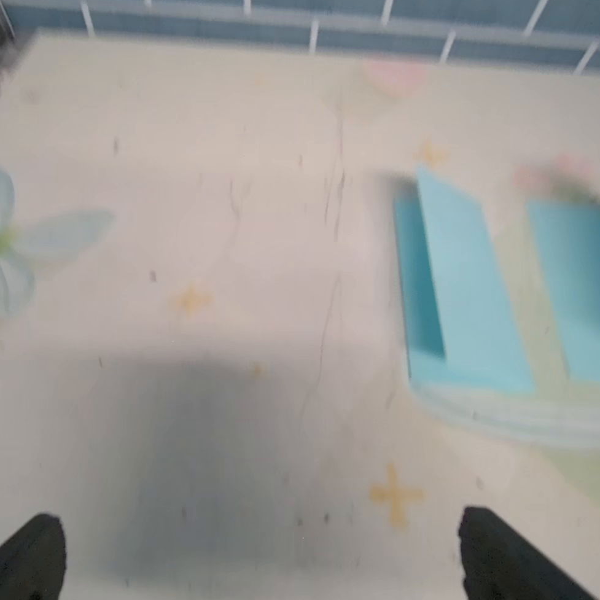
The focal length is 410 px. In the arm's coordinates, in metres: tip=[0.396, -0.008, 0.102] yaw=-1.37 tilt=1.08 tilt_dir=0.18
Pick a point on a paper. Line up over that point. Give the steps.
Paper: at (465, 344)
Where the gripper would land: (253, 548)
Error right in the image ≈ 0.111 m
Error up in the image ≈ 0.086 m
Image right, in the arm's axes = (cos(yaw), sin(yaw)) = (cos(-1.37), sin(-1.37)) = (0.199, -0.980)
Image up, in the arm's axes = (-sin(yaw), cos(yaw)) = (0.980, 0.199)
Move = error right × image right + error up × image up = 0.111 × (0.199, -0.980) + 0.086 × (0.980, 0.199) = (0.106, -0.092) m
New position = tip + move = (0.396, -0.008) + (0.106, -0.092) = (0.502, -0.100) m
Distance to move = √(0.106² + (-0.092)²) = 0.140 m
Lined up before moving (within 0.02 m)? 0.140 ≥ 0.02, so no
